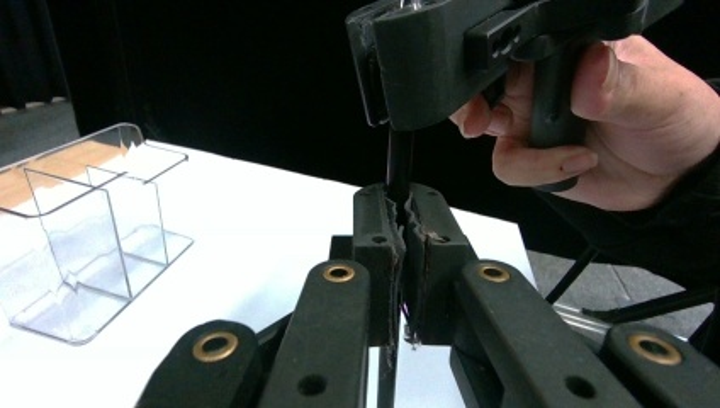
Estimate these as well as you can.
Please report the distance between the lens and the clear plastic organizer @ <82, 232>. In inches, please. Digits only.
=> 8.6
